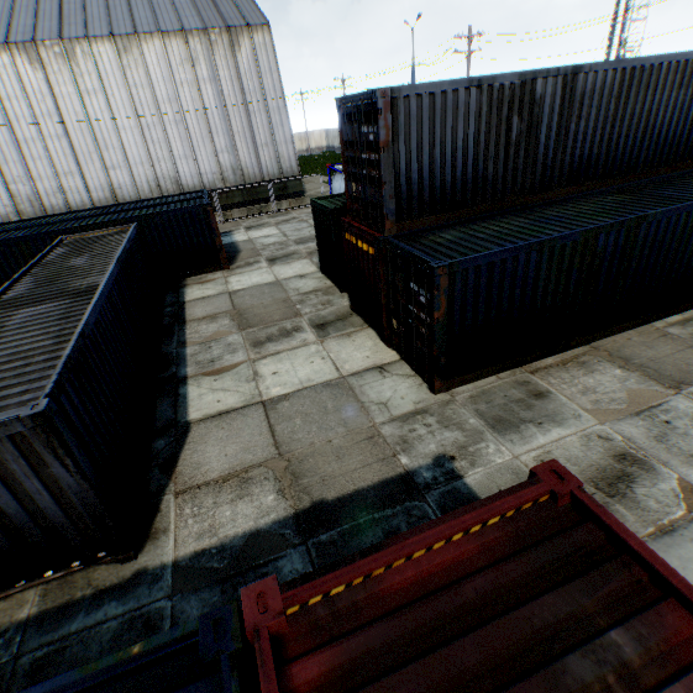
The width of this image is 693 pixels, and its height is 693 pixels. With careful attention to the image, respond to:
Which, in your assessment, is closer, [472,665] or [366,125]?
[472,665]

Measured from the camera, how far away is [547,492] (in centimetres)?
305

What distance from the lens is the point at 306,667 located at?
2300mm

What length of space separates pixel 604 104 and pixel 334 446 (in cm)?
1077

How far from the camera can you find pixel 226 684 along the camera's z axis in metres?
2.18

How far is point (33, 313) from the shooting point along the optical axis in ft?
26.0

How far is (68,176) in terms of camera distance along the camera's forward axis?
83.9ft

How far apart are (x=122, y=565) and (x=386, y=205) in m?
8.55

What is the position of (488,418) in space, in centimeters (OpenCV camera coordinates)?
(289, 146, 808)

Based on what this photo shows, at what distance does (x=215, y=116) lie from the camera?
27394mm

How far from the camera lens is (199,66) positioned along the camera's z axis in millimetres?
26423

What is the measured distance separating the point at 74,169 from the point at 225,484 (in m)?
27.8

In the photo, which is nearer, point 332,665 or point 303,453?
point 332,665

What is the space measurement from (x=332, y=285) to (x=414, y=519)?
10406mm

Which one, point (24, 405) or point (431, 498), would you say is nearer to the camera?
point (24, 405)

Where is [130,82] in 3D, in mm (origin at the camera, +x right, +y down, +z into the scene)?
(-13969, -17064, 25437)

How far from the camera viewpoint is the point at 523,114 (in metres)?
9.40

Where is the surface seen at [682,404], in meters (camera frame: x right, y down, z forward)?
(6.59, 1.14, 7.82)

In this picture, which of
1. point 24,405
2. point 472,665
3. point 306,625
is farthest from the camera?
point 24,405

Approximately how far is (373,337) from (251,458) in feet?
16.8

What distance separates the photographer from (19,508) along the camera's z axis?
5140mm

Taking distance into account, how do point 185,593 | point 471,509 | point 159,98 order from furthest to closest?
1. point 159,98
2. point 185,593
3. point 471,509

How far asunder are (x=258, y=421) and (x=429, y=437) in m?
3.70
